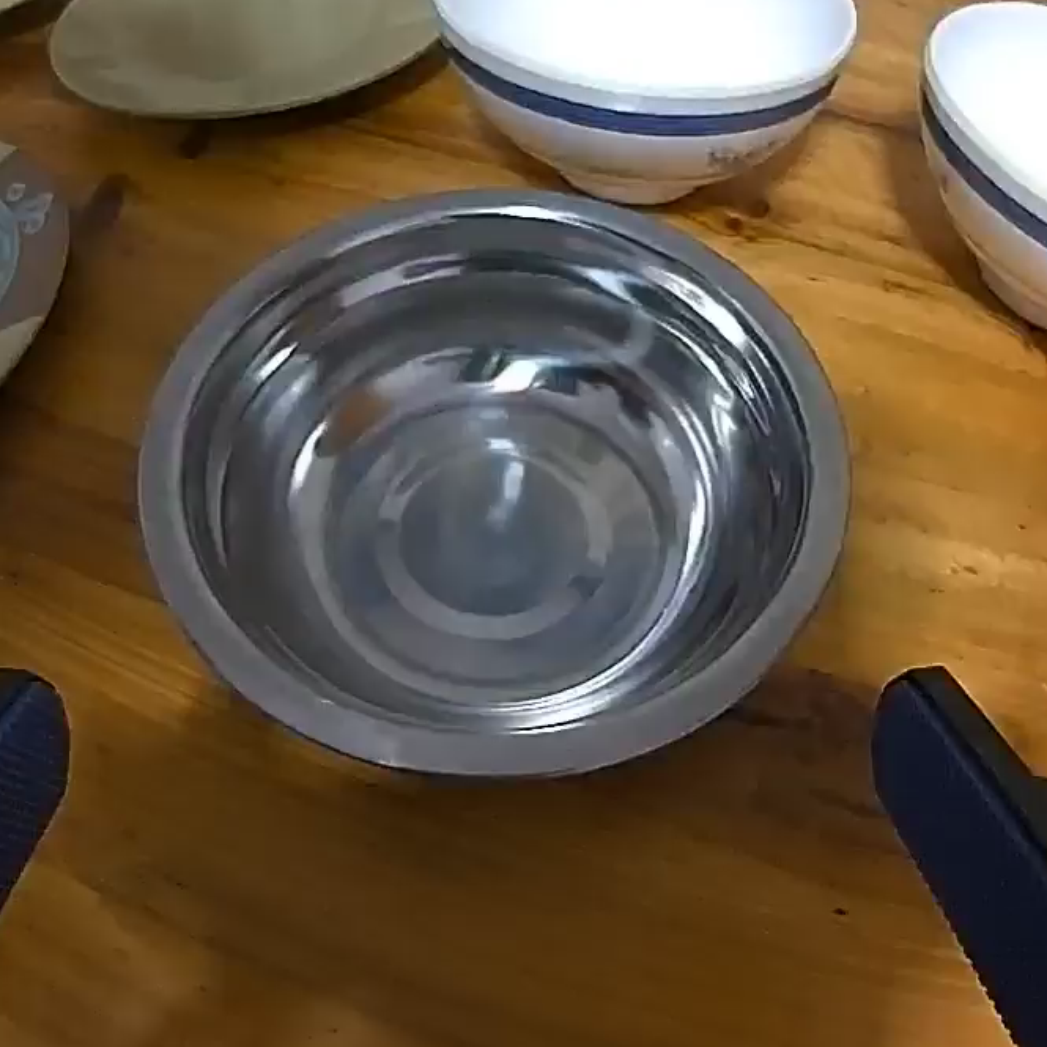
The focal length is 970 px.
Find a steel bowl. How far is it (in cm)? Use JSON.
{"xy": [499, 479], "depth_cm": 20.6}
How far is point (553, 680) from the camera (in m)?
0.179
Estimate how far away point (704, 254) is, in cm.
19.8
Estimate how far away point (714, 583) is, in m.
0.180
